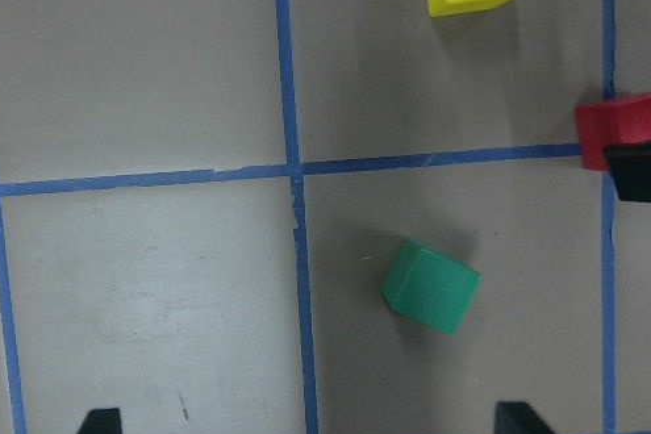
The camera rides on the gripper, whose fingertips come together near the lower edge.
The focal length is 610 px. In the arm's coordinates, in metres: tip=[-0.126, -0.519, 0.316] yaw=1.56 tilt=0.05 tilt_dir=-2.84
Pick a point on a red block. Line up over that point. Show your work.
Red block: pixel (634, 119)
Spot straight below the gripper: (281, 244)
Gap right in the image ≈ 0.243 m
Gap up in the image ≈ 0.089 m
Image right, in the arm's axes = (cos(yaw), sin(yaw)) = (cos(1.56), sin(1.56)) = (0.011, 1.000)
Image up, in the arm's axes = (-sin(yaw), cos(yaw)) = (-1.000, 0.011)
Move = gap right * image right + gap up * image up = 0.243 * (0.011, 1.000) + 0.089 * (-1.000, 0.011) = (-0.086, 0.244) m
New position = tip + move = (-0.126, -0.519) + (-0.086, 0.244) = (-0.212, -0.275) m
Distance to move = sqrt((-0.086)^2 + 0.244^2) = 0.259 m
Lined up to begin with (within 0.02 m)? 0.259 >= 0.02, so no
